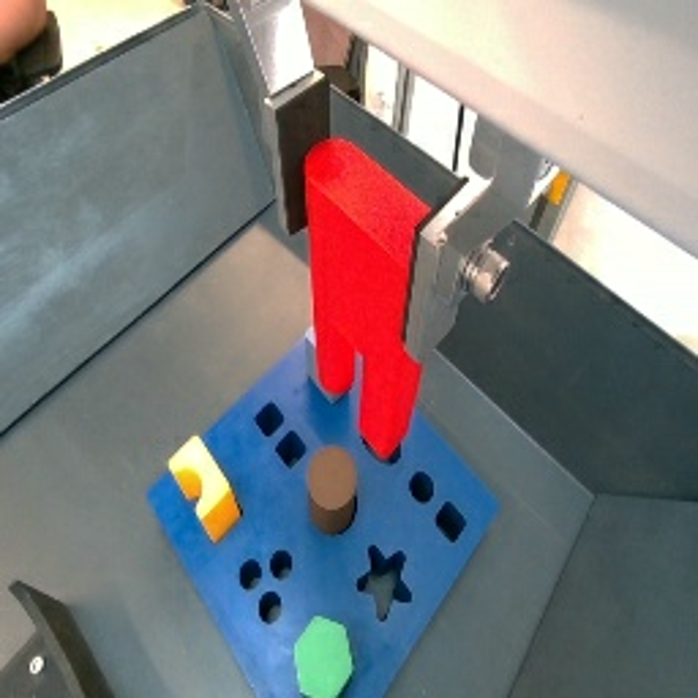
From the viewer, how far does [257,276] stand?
0.555 metres

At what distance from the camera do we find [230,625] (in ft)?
1.103

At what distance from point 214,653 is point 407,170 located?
0.408 metres

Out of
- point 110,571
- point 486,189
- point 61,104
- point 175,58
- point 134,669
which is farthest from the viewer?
point 175,58

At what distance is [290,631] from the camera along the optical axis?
0.336m

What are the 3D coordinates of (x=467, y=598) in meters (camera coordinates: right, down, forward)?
(0.119, 0.176, 0.397)

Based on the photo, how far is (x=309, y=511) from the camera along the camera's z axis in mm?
374

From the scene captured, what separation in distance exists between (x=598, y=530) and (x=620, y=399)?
0.330 ft

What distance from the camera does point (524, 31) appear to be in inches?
2.50

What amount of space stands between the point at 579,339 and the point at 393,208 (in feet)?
1.093

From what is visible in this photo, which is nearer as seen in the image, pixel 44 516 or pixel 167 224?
pixel 44 516

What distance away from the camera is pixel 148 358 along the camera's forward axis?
0.497 m

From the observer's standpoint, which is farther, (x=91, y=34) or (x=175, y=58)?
(x=91, y=34)

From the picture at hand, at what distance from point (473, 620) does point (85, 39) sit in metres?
1.538

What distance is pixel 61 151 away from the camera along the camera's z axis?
0.475 m

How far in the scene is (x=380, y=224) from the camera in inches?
5.08

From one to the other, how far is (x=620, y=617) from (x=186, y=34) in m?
0.668

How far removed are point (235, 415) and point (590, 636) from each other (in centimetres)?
34.3

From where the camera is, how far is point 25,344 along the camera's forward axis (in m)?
0.457

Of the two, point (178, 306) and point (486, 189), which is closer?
point (486, 189)

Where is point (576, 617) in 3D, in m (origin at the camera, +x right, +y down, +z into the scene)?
(0.206, 0.176, 0.369)

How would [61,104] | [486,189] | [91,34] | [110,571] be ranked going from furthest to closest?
[91,34], [61,104], [110,571], [486,189]

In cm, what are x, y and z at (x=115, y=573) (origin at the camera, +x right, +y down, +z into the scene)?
(-21.2, 15.9, 39.6)
